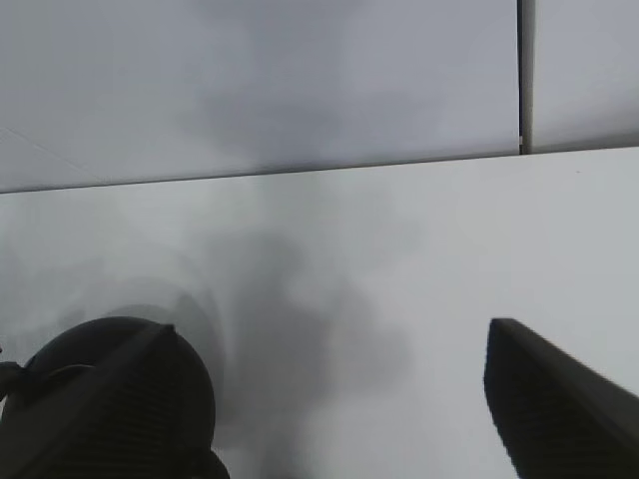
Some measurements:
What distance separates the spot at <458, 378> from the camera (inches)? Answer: About 15.5 inches
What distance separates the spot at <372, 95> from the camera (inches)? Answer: About 17.6 inches
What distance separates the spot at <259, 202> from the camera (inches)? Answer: About 20.5 inches
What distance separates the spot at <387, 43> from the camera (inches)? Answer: About 15.4 inches
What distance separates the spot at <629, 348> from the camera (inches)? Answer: About 14.8 inches
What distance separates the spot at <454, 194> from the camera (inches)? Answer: About 18.6 inches
